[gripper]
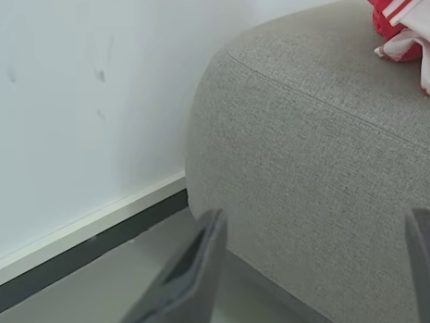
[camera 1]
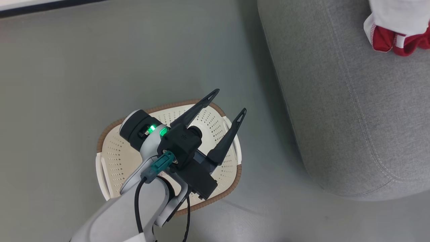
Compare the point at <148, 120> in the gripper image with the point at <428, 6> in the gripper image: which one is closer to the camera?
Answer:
The point at <428, 6> in the gripper image.
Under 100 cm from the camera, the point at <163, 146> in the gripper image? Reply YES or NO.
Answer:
YES.
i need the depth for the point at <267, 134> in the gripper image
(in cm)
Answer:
42.5 cm.
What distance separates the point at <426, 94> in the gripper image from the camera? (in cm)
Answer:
36.6 cm.
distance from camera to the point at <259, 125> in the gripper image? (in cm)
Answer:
43.0 cm.
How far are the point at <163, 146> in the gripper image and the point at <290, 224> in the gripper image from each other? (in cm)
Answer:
27.9 cm.
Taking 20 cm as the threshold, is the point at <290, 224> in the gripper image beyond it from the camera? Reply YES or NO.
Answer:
YES.
